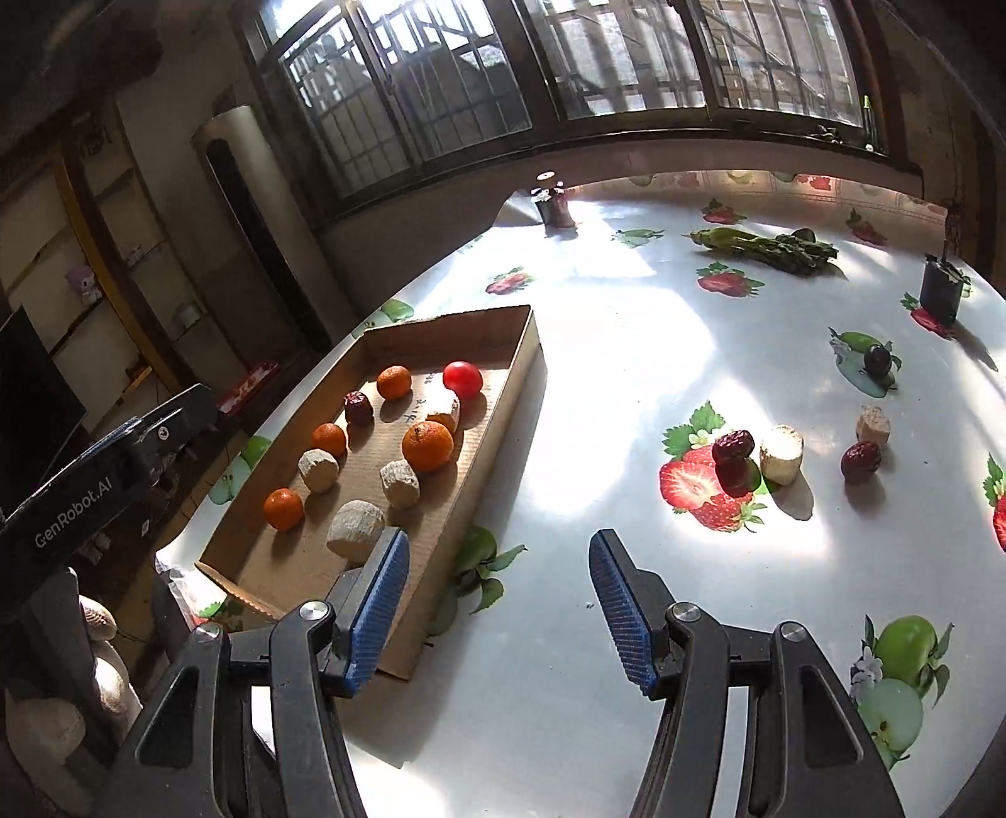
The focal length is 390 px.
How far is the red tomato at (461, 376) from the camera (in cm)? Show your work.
True span ~ 3.4 cm
Opposite edges: (447, 365), (480, 393)
Span in pixels = sqrt((480 - 447)**2 + (393 - 365)**2) = 43 px
Depth = focal length * true span / span in pixels = 390 * 3.4 / 43 = 30.8 cm
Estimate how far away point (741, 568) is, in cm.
15.4
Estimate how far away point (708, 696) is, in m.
0.049
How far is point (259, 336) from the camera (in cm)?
169.1
